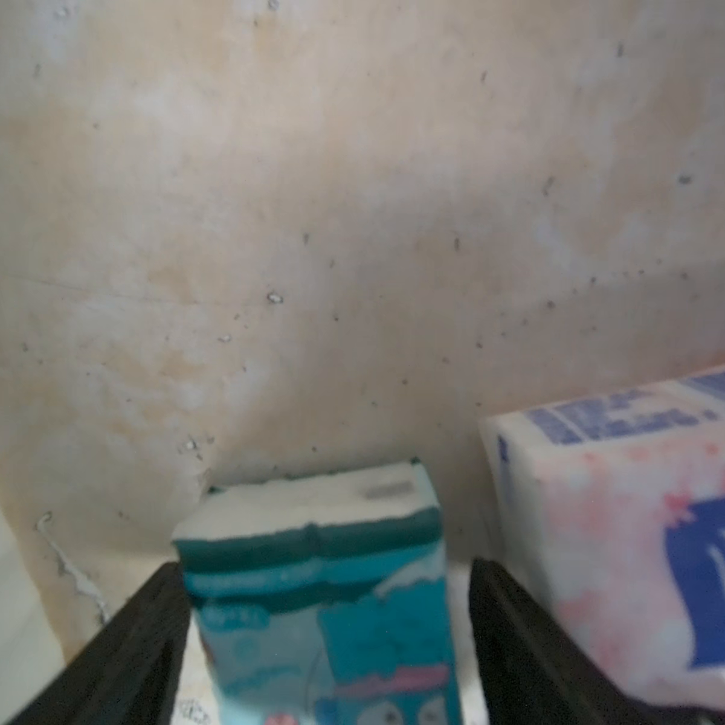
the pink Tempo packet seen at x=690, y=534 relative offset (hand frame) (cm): right: 6.6; up: 2.9; back: 1.1
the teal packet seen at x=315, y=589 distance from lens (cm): 7.6
